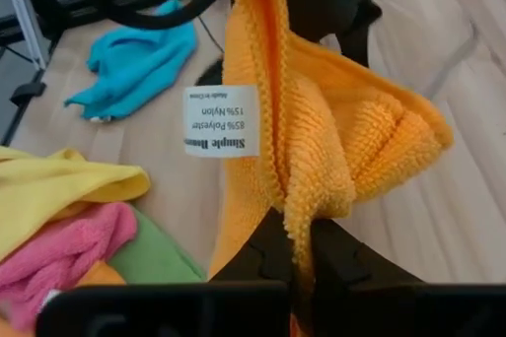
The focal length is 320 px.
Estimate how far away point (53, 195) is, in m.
0.295
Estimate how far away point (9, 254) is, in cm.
26.5
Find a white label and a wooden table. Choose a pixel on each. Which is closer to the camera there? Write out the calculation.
White label: at (221, 121), depth ≈ 9.3 cm
Wooden table: at (489, 180), depth ≈ 28.6 cm
Compare the depths: 9.3 < 28.6
Answer: white label
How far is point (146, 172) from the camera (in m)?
0.381
